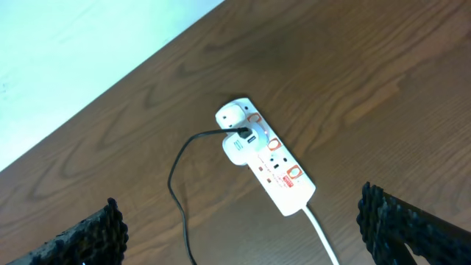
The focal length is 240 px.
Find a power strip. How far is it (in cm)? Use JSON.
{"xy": [254, 147], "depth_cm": 36.2}
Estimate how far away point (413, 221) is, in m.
0.067
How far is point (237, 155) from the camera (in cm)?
36.6
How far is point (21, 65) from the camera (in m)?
0.385
